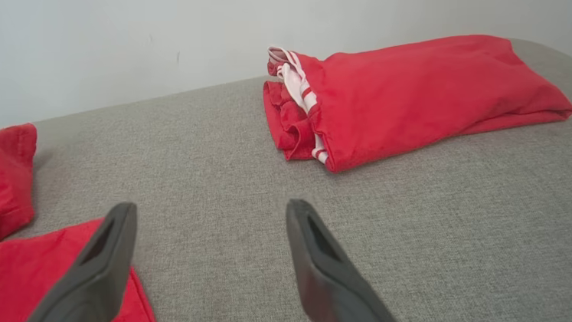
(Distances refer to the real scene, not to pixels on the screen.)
The straight-line distance between the spot at pixel 219,147 and the spot at pixel 5,18 is 454 mm.
The camera is separated from the spot at pixel 68,110 by 586 mm.
When the spot at pixel 8,3 and the spot at pixel 219,147 are compared by camera distance, the farther is the spot at pixel 8,3.
Comparing how far the spot at pixel 302,142 and the spot at pixel 5,18 are from the camera, the nearer is the spot at pixel 302,142.
The camera sees the spot at pixel 380,190 at a depth of 252 mm.
Going straight from the spot at pixel 184,186 to the spot at pixel 302,142 covers 92 mm.
By my estimate, the spot at pixel 184,186 is 271 mm from the camera.
The spot at pixel 8,3 lies at a distance from the spot at pixel 68,110 of about 177 mm.
